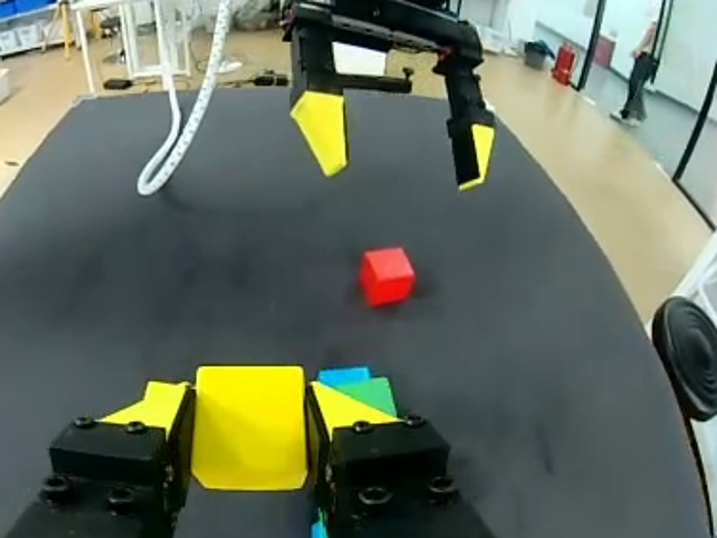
camera-to-point (46, 208) distance (feet):
1
point (370, 302) to point (23, 33) dist (feet):
16
distance between point (281, 0) and the yellow cube at (250, 428) (feet):
13
distance from camera to point (243, 33) (feet):
11
